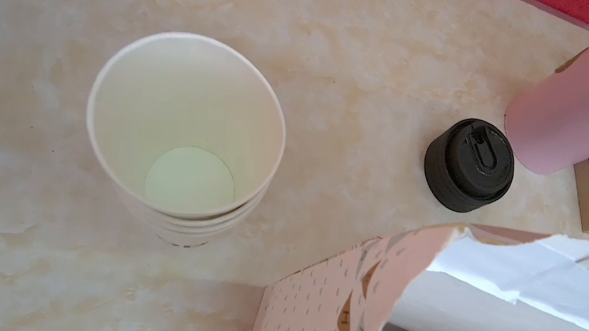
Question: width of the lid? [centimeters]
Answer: Roughly 7.3 cm.

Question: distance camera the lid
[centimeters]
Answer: Roughly 40.2 cm.

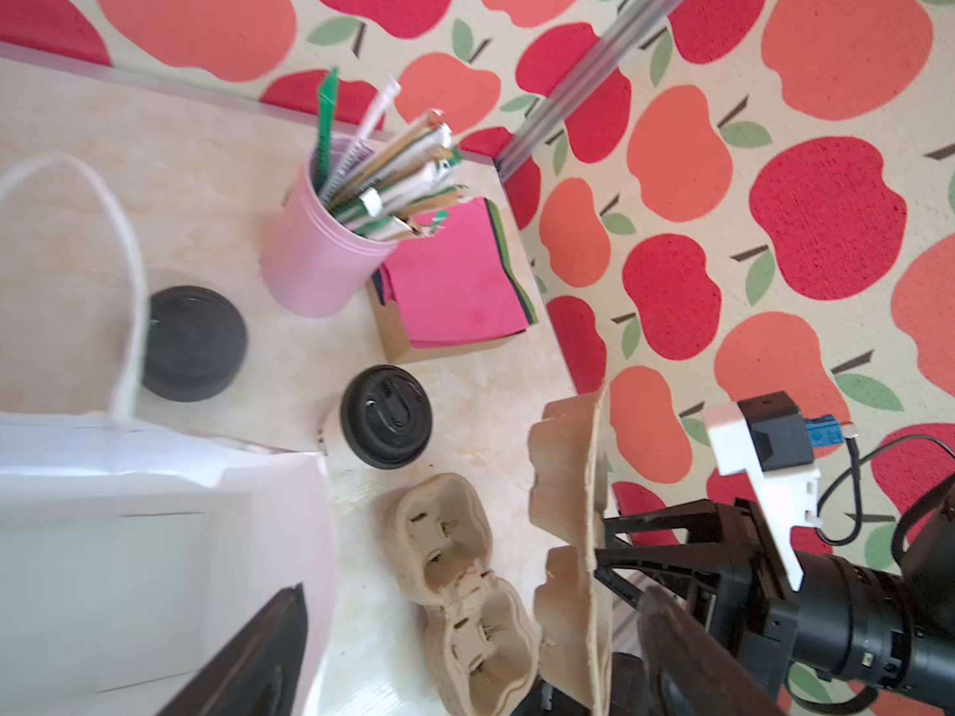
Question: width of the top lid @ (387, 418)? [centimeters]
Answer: Roughly 8.1 cm.

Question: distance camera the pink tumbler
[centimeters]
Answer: Roughly 41.0 cm.

